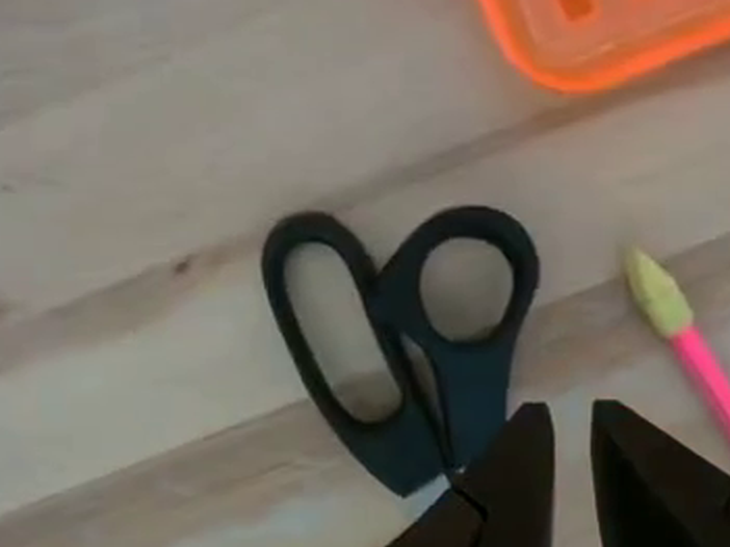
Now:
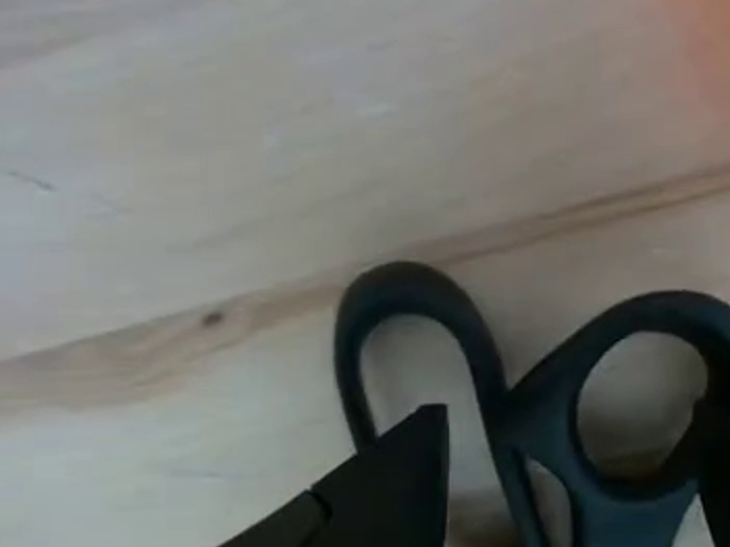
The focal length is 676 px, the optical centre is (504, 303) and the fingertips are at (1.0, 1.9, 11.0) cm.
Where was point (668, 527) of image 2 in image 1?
[503, 368]
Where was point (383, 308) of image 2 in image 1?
[291, 241]
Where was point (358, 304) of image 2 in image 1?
[275, 242]
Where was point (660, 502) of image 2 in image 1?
[485, 345]
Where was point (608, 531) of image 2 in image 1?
[456, 371]
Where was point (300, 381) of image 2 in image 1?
[248, 303]
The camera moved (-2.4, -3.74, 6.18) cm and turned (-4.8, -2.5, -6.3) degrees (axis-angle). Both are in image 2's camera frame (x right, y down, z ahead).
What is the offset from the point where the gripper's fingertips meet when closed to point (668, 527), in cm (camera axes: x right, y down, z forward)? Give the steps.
Same point in image 1: (503, 368)
Lens distortion: small
With the camera's turn undone = (503, 368) rotated by (4.8, 2.5, 6.3) degrees = (528, 312)
Parallax in y = 312 - 527 = -215 px
Pixels from centre = 312 - 303 = 9 px
Depth = (focal length · move down - pixels from centre · move ahead) / parallax = (676 · (-3.74) - 9 · 6.18) / (-215) = (-2528.24 - 55.62) / (-215) = -2583.86 / (-215) = 12.0 cm
Right of the camera = (x - centre x) · depth / focal length = (668 - 504) · 12.0 / 676 = 2.9 cm
Down from the camera = (y - centre y) · depth / focal length = (527 - 303) · 12.0 / 676 = 4.0 cm
From the fingertips = (right, down, depth) - fingertips = (2.9, 4.0, 12.0) - (1.0, 1.9, 11.0) = (1.9, 2.1, 1.0) cm
Is that point where the fingertips would close? no
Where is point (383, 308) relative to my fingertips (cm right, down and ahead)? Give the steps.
Same point in image 1: (291, 241)
Lens distortion: small
With the camera's turn undone = (291, 241) rotated by (4.8, 2.5, 6.3) degrees = (332, 163)
Parallax in y = 163 - 308 = -145 px
Pixels from centre = 163 - 303 = -140 px
Depth = (focal length · move down - pixels from centre · move ahead) / parallax = (676 · (-3.74) - (-140) · 6.18) / (-145) = (-2528.24 - (-865.2)) / (-145) = -1663.04 / (-145) = 11.5 cm
Right of the camera = (x - centre x) · depth / focal length = (383 - 504) · 11.5 / 676 = -2.1 cm
Down from the camera = (y - centre y) · depth / focal length = (308 - 303) · 11.5 / 676 = 0.1 cm
From the fingertips = (right, down, depth) - fingertips = (-2.1, 0.1, 11.5) - (1.0, 1.9, 11.0) = (-3.1, -1.8, 0.5) cm
Is that point where the fingertips would close? maybe
